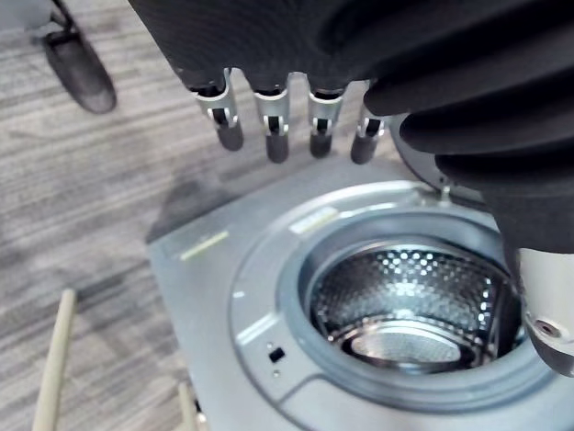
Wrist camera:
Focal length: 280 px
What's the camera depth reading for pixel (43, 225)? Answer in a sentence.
In camera coordinates, pixel (43, 225) has a depth of 19.5 inches.

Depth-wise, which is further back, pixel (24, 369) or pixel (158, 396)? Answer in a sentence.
Of the two, pixel (24, 369) and pixel (158, 396), the farther is pixel (158, 396).

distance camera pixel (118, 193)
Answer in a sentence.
Pixel (118, 193) appears at a camera distance of 21.1 inches.

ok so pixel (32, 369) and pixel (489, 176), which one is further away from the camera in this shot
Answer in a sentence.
Of pixel (32, 369) and pixel (489, 176), the one sitting further away is pixel (32, 369).

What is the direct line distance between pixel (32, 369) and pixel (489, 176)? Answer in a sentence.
A straight line from pixel (32, 369) to pixel (489, 176) would be 31.3 inches long.

